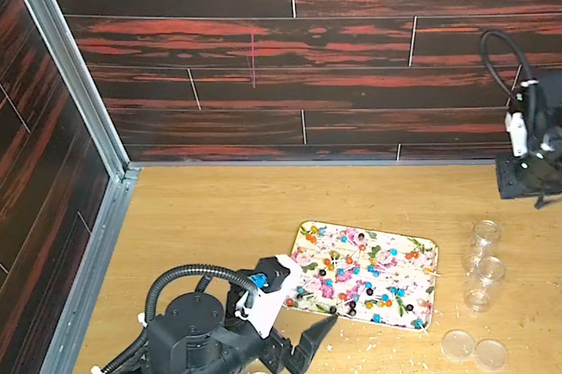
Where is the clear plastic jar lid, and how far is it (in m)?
(458, 344), 0.934 m
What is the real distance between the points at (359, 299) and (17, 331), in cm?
60.6
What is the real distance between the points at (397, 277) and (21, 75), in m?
0.777
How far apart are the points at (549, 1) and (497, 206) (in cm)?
43.2
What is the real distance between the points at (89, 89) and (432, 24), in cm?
71.4
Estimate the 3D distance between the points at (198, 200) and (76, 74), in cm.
35.7
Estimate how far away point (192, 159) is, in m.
1.255
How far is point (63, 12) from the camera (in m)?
0.950
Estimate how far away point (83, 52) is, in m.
1.025
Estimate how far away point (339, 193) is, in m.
1.168
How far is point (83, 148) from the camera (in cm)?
112.2
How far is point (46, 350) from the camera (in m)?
0.971
